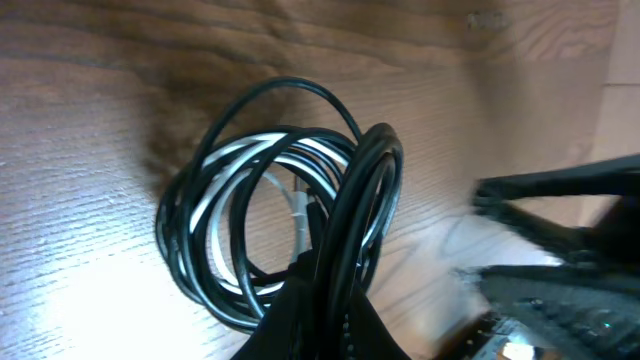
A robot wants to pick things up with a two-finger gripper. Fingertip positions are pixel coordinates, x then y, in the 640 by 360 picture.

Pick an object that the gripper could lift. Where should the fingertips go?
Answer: [[275, 44], [281, 120]]

